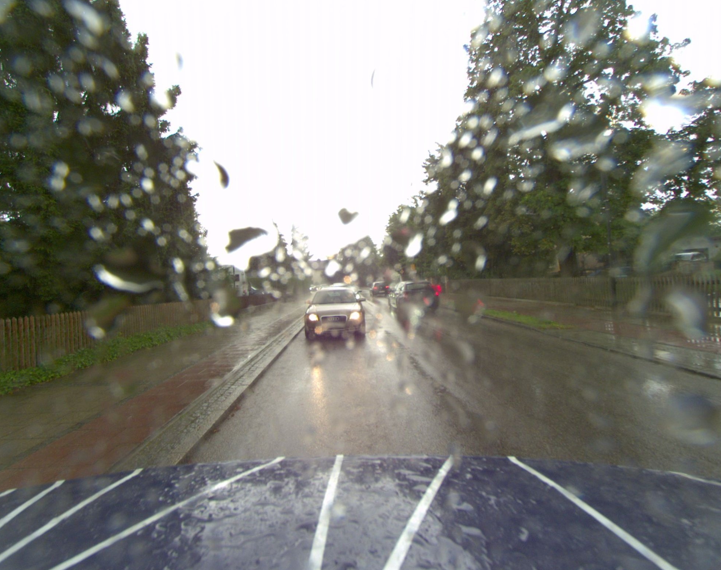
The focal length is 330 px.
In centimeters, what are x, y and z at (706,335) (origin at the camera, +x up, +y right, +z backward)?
(-122, 818, -848)

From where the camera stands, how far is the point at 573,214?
14747 millimetres

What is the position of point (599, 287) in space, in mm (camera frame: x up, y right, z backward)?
(-66, 7960, -11760)

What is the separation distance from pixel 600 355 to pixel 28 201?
36.2 feet

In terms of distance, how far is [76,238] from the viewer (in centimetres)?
640

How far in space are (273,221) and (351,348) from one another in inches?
1312

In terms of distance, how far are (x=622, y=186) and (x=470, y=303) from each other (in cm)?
812

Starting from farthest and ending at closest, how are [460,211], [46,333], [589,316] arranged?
1. [460,211]
2. [589,316]
3. [46,333]

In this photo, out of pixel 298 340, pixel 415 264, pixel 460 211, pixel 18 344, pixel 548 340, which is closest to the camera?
pixel 18 344

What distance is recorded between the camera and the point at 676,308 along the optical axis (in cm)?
922

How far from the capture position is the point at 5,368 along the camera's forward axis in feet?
16.3

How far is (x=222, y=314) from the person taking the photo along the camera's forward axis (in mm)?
13860

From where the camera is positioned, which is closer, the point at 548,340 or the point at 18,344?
the point at 18,344

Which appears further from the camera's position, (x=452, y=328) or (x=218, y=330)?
(x=218, y=330)

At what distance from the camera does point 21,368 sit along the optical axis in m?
5.01

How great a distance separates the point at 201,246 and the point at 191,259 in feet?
2.30

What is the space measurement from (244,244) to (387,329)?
3064 centimetres

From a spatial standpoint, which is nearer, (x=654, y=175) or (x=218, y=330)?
(x=218, y=330)

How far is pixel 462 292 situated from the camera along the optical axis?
23.9 m

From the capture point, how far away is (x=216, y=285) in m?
12.9

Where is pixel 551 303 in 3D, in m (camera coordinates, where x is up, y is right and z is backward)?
(-0.77, 7.80, -14.26)

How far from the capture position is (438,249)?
26.7m

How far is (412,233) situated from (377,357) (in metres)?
38.4
